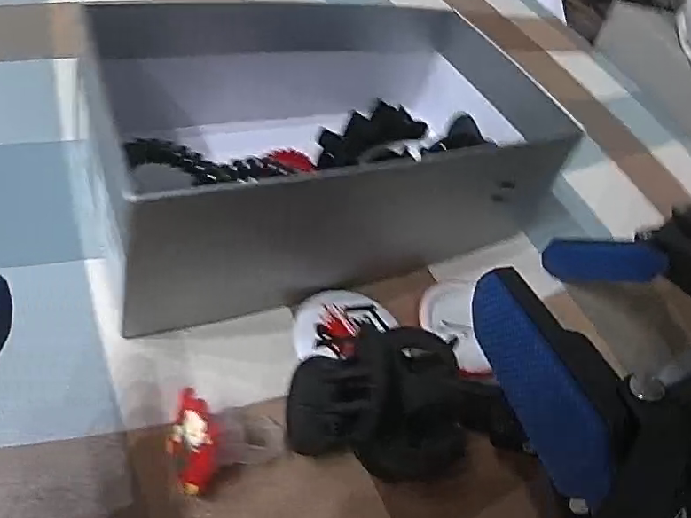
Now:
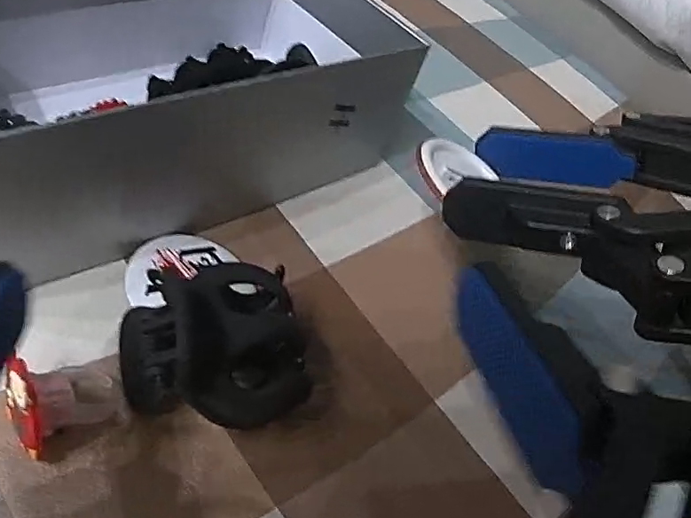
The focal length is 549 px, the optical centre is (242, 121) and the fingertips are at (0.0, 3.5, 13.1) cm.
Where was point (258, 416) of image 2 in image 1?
[414, 471]
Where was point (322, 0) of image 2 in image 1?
[483, 72]
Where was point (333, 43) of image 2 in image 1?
[494, 117]
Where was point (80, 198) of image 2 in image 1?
[260, 248]
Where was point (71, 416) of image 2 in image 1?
[237, 456]
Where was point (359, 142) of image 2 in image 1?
[509, 215]
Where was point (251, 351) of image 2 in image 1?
[421, 411]
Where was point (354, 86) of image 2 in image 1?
[517, 166]
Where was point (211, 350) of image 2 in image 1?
[393, 407]
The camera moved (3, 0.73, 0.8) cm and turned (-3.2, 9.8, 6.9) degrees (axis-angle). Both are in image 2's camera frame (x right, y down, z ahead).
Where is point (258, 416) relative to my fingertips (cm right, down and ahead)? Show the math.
Same point in image 1: (414, 471)
Lens distortion: too large to triangulate
Depth ≈ 12.1 cm
Right of the camera ≈ 0.4 cm
Down from the camera ≈ 7.3 cm
Offset = (right, down, depth) − fingertips = (0.4, 7.3, 12.1) − (0.0, 3.5, 13.1) = (0.4, 3.8, -1.0) cm
Would closing now pinch that exact spot? no
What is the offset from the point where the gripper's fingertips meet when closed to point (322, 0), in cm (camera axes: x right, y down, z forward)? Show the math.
Same point in image 1: (483, 72)
Lens distortion: too large to triangulate
Depth ≈ 24.6 cm
Right of the camera ≈ 3.7 cm
Down from the camera ≈ -5.6 cm
Offset = (right, down, depth) − fingertips = (3.7, -5.6, 24.6) − (0.0, 3.5, 13.1) = (3.7, -9.1, 11.5) cm
Would closing now pinch that exact spot? no
